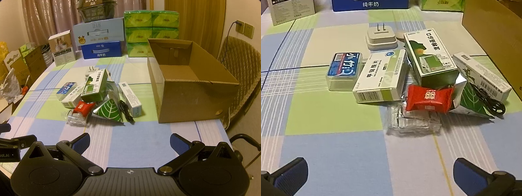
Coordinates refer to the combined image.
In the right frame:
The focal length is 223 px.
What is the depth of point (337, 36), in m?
0.506
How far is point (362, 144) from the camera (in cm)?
29.8
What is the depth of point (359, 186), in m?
0.254
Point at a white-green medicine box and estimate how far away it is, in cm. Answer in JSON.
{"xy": [381, 78], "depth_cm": 34.6}
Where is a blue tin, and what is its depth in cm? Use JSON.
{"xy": [343, 70], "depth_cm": 36.9}
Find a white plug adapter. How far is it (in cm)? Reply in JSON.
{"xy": [381, 38], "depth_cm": 44.6}
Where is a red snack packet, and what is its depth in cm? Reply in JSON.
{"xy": [429, 98], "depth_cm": 28.7}
